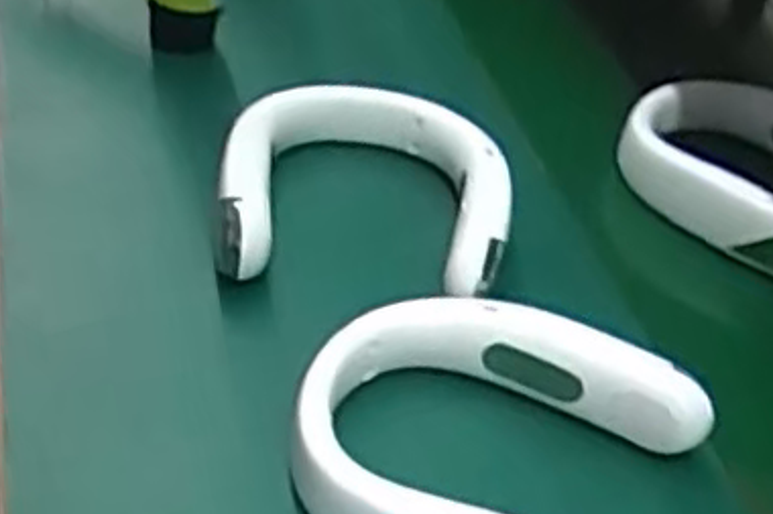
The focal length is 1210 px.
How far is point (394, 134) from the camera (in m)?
0.752
